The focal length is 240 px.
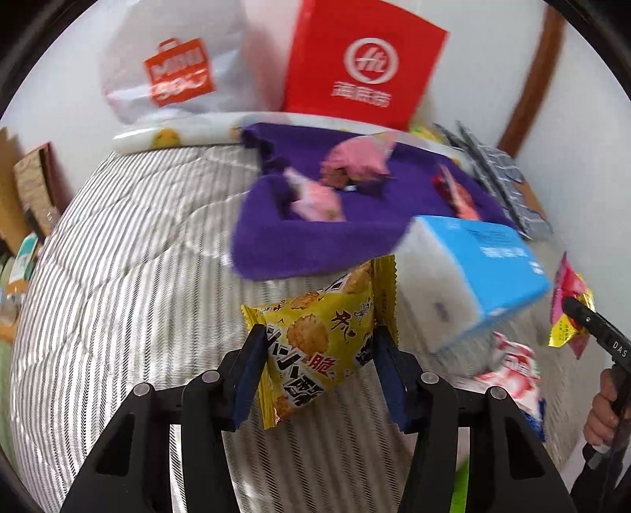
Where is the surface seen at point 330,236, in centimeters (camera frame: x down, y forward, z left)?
(-2.1, 15.9, -0.6)

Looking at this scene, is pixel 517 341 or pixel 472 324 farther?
pixel 517 341

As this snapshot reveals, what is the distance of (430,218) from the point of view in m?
0.16

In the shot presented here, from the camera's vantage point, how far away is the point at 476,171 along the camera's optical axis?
1.333 ft

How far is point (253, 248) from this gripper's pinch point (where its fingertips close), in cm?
6.7

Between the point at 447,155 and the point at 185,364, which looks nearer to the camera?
the point at 185,364

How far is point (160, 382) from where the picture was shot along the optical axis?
10.4 cm

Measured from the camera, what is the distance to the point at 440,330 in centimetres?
14.6

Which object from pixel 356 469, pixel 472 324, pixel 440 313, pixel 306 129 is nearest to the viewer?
pixel 356 469

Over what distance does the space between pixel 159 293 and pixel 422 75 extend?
1.562ft

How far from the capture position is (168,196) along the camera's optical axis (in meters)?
0.20

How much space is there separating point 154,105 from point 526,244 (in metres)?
0.64

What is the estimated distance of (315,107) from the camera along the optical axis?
32.8cm

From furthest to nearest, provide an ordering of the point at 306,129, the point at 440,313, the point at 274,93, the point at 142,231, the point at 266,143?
1. the point at 274,93
2. the point at 306,129
3. the point at 266,143
4. the point at 142,231
5. the point at 440,313

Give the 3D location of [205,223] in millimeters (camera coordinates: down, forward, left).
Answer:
(-38, 188, 99)

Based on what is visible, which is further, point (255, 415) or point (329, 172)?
point (329, 172)

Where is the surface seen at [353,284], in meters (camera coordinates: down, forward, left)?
(0.006, 0.101, -0.014)

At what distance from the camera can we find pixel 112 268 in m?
0.14

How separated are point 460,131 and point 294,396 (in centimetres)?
57.4

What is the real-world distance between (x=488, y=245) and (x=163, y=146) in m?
0.38

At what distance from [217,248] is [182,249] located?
0.03m

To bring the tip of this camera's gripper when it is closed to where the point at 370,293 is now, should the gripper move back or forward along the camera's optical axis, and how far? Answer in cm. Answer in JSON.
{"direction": "back", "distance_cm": 2.7}

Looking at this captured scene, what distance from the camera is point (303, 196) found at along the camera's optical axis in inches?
7.46

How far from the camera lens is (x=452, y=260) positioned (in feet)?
0.45

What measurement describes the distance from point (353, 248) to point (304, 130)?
20.9 cm

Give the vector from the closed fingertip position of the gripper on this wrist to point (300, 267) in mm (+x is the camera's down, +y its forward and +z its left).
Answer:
(-36, 35, 14)

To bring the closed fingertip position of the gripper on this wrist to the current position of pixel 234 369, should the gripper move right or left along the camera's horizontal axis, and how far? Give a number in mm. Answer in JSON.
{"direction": "left", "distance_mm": 31}
